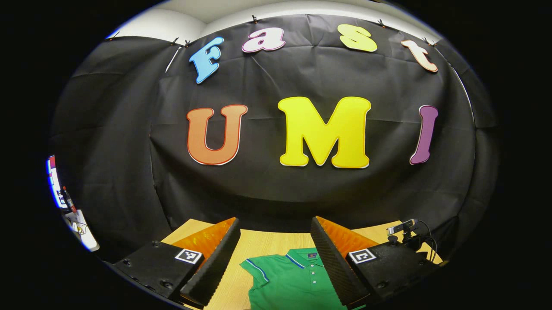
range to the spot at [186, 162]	0.536 m.
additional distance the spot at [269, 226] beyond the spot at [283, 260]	0.218 m.
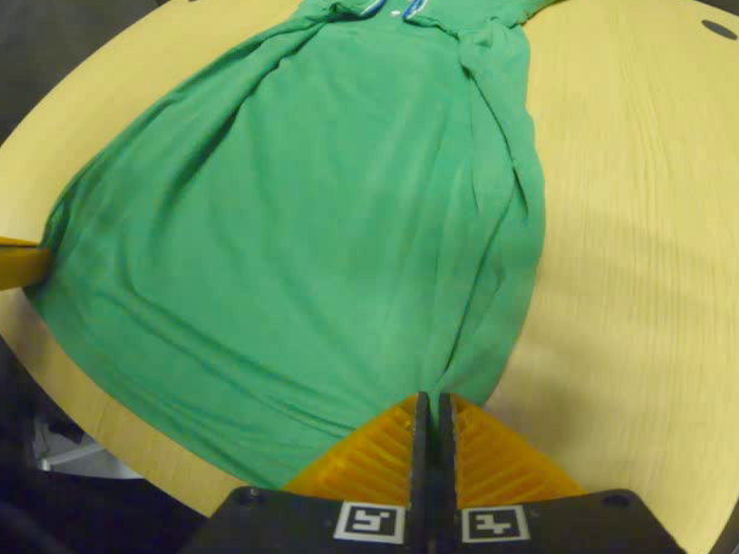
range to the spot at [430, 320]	0.166 m.
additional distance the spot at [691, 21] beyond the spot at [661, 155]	0.070 m.
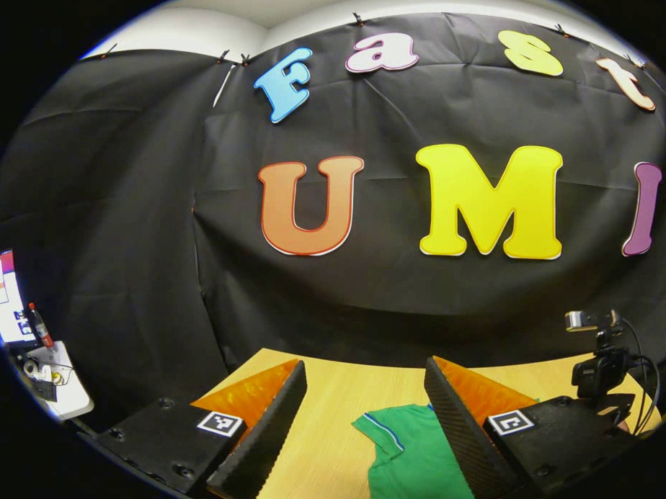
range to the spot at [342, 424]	0.315 m.
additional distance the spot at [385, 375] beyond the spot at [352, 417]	0.120 m.
